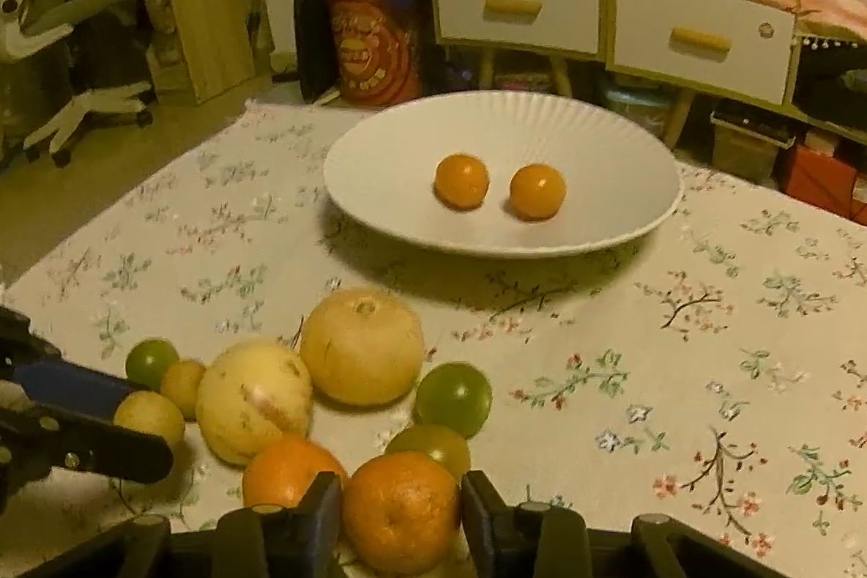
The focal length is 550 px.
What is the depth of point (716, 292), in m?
0.26
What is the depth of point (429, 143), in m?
0.36
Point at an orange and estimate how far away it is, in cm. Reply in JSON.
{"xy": [402, 502], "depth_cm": 14.3}
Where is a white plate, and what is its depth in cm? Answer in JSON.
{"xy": [622, 178], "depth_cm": 30.4}
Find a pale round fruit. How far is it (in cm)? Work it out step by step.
Pixel: (361, 349)
Endpoints: (299, 347), (424, 347)
Apparent size = 424 - 299 = 125 px
Real size ≈ 5.1 cm
Depth = focal length × real size / apparent size = 550 × 5.1 / 125 = 22.4 cm
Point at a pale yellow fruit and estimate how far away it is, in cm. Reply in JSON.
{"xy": [182, 379], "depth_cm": 22.7}
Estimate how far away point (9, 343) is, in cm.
17.2
